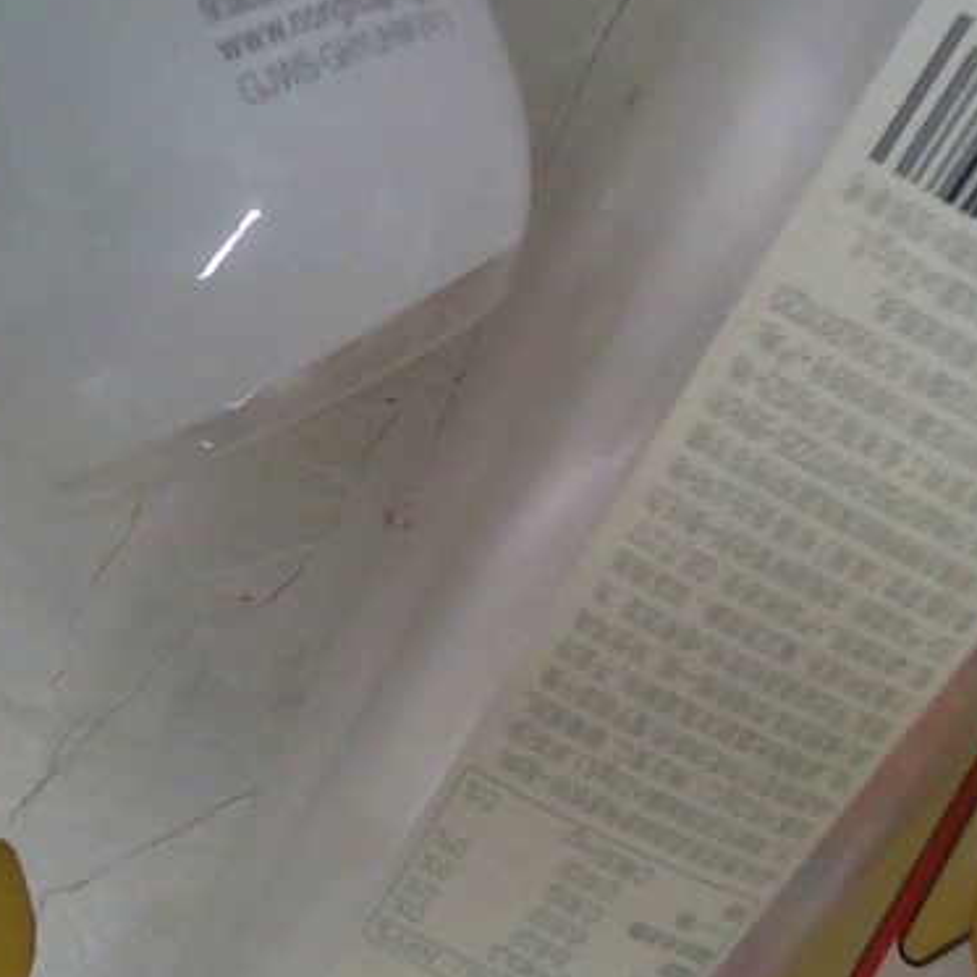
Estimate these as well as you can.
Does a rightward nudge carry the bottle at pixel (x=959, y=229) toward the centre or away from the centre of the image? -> away from the centre
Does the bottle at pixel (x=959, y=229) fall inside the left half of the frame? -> no
